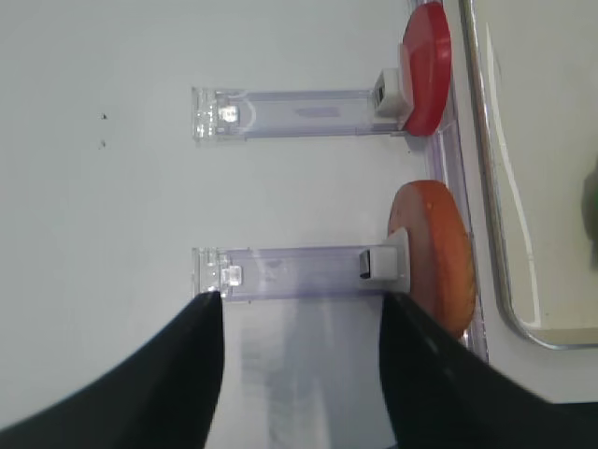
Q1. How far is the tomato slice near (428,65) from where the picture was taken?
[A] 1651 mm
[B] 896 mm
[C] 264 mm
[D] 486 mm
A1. [C]

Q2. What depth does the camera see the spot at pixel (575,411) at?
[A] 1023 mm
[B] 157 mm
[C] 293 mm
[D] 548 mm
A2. [C]

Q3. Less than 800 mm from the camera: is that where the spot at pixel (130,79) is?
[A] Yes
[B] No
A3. [A]

